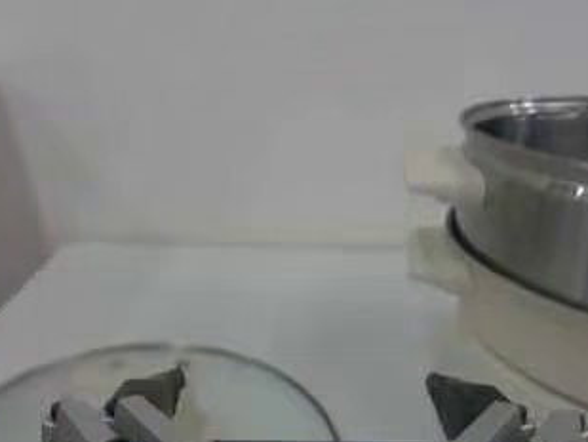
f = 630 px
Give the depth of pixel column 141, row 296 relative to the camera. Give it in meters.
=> 0.648 m or so.
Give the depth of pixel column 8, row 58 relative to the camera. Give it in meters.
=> 0.712 m or so.
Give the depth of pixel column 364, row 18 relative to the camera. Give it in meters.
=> 0.683 m or so.
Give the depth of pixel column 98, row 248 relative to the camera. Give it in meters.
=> 0.759 m or so.
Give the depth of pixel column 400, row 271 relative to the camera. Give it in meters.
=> 0.706 m or so.
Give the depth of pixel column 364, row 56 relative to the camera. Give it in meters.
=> 0.696 m or so.
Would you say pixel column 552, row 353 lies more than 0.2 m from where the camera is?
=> yes
